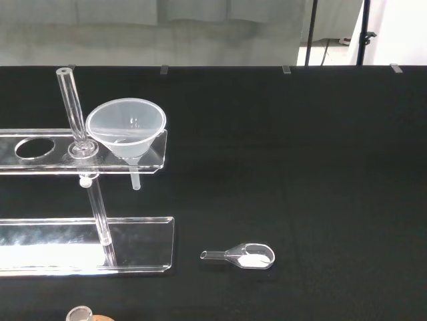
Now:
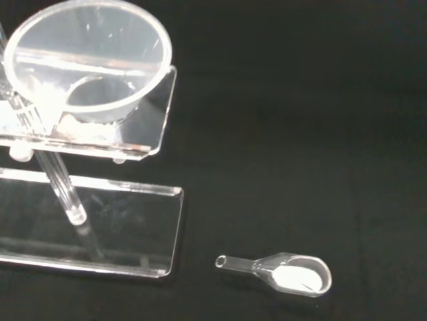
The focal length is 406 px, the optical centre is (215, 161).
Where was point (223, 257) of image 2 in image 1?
[205, 251]
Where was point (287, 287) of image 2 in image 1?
[248, 266]
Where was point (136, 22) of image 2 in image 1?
[147, 107]
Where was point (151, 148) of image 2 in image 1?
[159, 165]
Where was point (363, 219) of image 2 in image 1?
[294, 224]
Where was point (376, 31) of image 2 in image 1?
[293, 113]
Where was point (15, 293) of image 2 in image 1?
[69, 290]
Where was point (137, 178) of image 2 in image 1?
[143, 215]
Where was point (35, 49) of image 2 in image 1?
[97, 124]
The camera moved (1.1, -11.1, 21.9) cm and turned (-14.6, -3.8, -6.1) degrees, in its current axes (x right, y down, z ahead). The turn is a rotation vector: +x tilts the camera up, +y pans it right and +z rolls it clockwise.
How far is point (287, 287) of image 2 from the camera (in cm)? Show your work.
Same point in image 1: (248, 266)
Lens distortion: small
Corrected for the turn = (248, 266) rotated by (14.6, 3.8, 6.1) degrees = (268, 165)
Shift in y = 165 - 287 = -122 px
Pixels from centre = 165 - 161 = 4 px
Depth = (focal length × move down - pixels from centre × move ahead) / shift = (406 × (-11.1) - 4 × 21.9) / (-122) = (-4506.6 - 87.6) / (-122) = -4594.2 / (-122) = 37.7 cm
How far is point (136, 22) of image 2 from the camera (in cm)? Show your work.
Same point in image 1: (147, 107)
Lens distortion: small
Corrected for the turn = (147, 107) rotated by (14.6, 3.8, 6.1) degrees = (183, -9)
Shift in x = 183 - 136 = 47 px
Pixels from centre = 183 - 215 = -32 px
Depth = (focal length × move right - pixels from centre × move ahead) / shift = (406 × 1.1 - (-32) × 21.9) / 47 = (446.6 - (-700.8)) / 47 = 1147.4 / 47 = 24.4 cm
